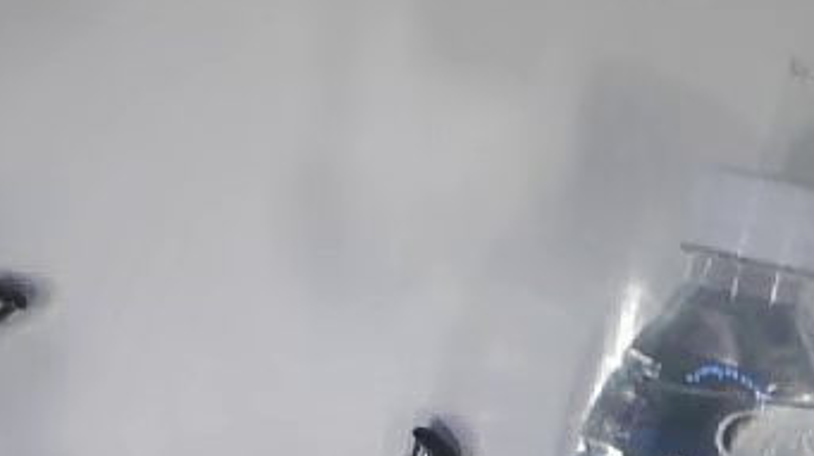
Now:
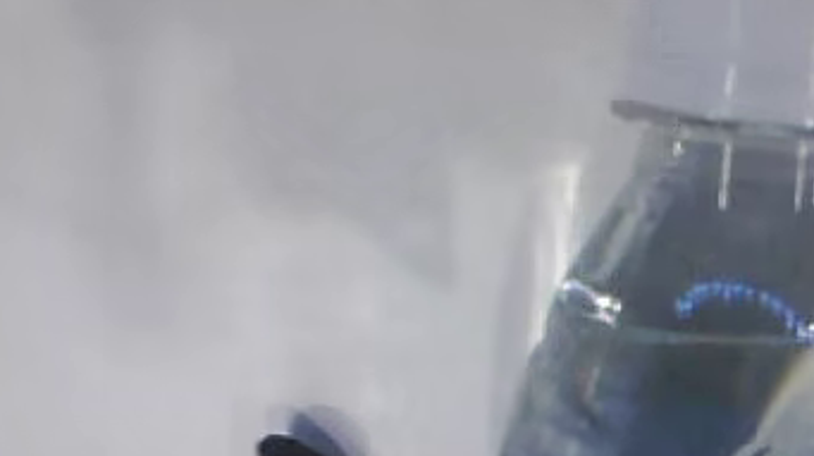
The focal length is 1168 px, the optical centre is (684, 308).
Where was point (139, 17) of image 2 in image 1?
[398, 167]
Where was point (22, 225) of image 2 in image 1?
[290, 277]
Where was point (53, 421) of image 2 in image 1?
[273, 404]
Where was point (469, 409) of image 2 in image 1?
[546, 427]
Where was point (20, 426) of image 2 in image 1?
[249, 405]
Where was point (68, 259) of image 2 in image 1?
[313, 301]
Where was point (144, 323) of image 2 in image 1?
[351, 348]
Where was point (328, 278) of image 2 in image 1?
[475, 334]
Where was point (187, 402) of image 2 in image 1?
[366, 402]
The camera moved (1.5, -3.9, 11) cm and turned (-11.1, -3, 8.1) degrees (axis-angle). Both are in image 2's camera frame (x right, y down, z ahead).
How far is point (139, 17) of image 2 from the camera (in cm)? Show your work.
Same point in image 1: (398, 167)
Lens distortion: small
Corrected for the turn = (398, 167) rotated by (11.1, 3, -8.1) degrees = (418, -28)
Disparity in x = 418 - 139 = 279 px
Pixels from centre = 418 - 684 = -266 px
Depth = (focal length · move right - pixels from centre · move ahead) / disparity = (1168 · 1.5 - (-266) · 11) / 279 = (1752 - (-2926)) / 279 = 4678 / 279 = 16.8 cm
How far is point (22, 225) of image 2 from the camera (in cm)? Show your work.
Same point in image 1: (290, 277)
Lens distortion: small
Corrected for the turn = (290, 277) rotated by (11.1, 3, -8.1) degrees = (334, 102)
Disparity in x = 334 - 22 = 312 px
Pixels from centre = 334 - 684 = -350 px
Depth = (focal length · move right - pixels from centre · move ahead) / disparity = (1168 · 1.5 - (-350) · 11) / 312 = (1752 - (-3850)) / 312 = 5602 / 312 = 18.0 cm
